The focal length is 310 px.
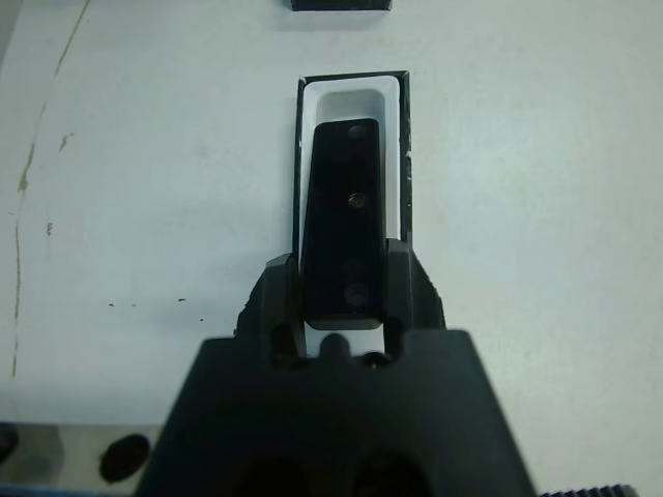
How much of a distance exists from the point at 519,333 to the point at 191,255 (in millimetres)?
160

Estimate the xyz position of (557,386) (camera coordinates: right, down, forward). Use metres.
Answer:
(0.095, 0.053, 0.135)

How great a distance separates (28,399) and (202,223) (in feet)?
0.41

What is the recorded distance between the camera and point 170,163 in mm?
160

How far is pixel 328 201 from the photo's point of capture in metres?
0.11

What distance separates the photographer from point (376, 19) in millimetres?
163

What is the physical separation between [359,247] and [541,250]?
93 mm

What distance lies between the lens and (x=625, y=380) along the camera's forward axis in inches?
5.22

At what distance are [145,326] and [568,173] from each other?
0.712ft

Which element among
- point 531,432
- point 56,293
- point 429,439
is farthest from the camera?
point 56,293

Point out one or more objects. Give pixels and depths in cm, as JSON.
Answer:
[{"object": "white-lined box", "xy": [399, 154], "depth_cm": 12.7}]

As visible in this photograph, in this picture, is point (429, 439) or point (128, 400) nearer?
point (429, 439)

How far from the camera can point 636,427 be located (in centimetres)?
13.0

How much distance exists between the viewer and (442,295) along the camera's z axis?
143 millimetres

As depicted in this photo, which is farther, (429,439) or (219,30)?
(219,30)

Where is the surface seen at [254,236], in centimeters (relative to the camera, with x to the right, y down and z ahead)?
(-4.4, -1.5, 15.3)

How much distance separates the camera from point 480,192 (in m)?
0.15

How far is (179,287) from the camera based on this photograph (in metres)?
0.15
